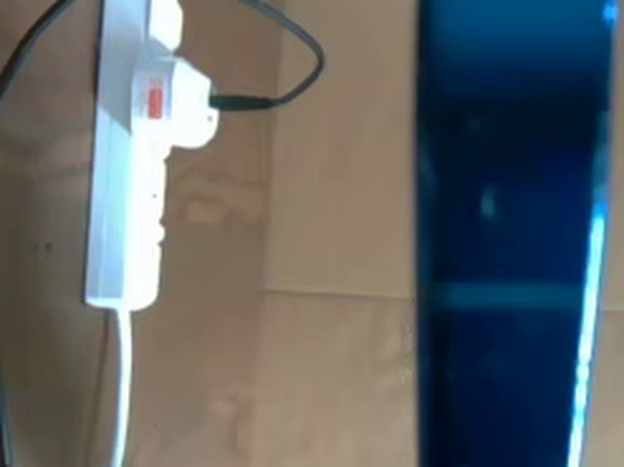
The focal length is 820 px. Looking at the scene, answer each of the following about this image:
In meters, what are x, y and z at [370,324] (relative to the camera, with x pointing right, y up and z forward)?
(0.069, -0.104, 0.939)

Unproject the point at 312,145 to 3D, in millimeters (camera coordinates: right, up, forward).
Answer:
(5, 99, 950)

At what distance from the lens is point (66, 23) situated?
48.6cm

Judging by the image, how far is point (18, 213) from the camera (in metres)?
0.451

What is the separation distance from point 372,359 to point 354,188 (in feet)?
0.642

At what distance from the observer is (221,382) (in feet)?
2.689

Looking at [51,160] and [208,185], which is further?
[208,185]

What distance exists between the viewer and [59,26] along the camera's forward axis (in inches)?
18.90

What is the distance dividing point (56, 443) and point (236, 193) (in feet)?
1.208

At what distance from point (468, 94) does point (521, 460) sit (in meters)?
0.025

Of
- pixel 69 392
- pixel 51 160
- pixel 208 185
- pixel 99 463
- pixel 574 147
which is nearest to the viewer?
pixel 574 147

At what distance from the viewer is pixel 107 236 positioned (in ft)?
1.696

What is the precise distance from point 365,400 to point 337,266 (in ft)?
0.511

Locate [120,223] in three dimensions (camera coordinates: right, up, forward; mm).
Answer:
(-108, 5, 515)

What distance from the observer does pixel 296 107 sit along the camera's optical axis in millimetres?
955

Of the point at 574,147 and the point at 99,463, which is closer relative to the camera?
the point at 574,147

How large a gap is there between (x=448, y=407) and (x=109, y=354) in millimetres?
534

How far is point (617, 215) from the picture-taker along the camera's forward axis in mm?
851

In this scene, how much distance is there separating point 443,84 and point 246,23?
791mm

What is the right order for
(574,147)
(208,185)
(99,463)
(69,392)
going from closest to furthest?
(574,147) < (69,392) < (99,463) < (208,185)

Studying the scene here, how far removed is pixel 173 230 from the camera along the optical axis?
66.2 cm

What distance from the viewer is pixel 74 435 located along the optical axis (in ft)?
1.709
